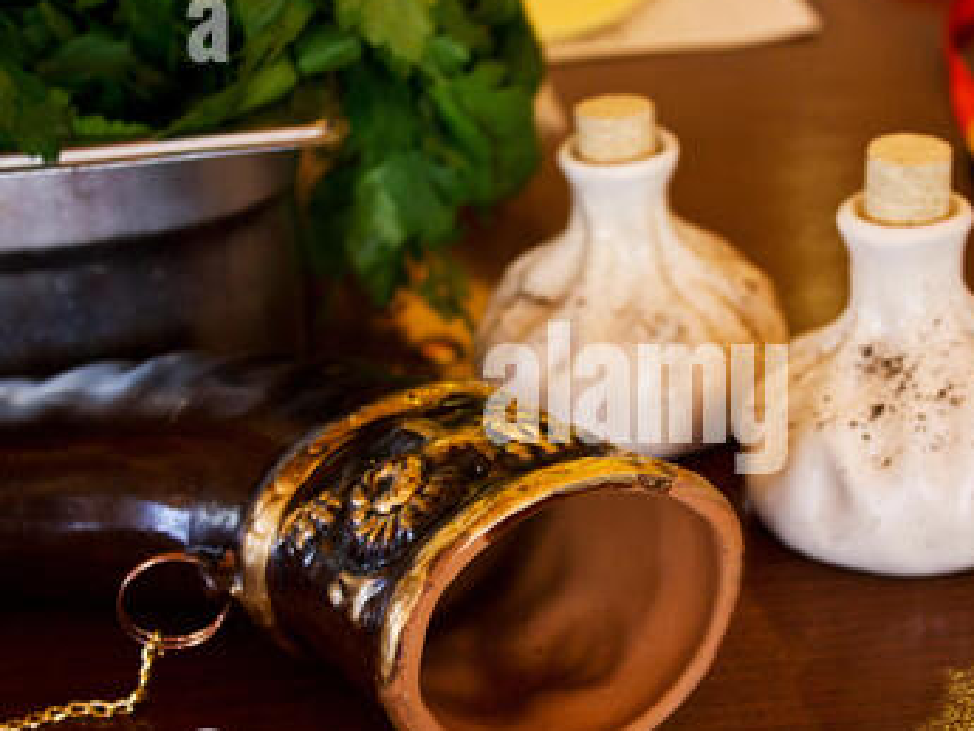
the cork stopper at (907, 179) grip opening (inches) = 0.7
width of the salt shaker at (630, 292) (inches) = 2.5
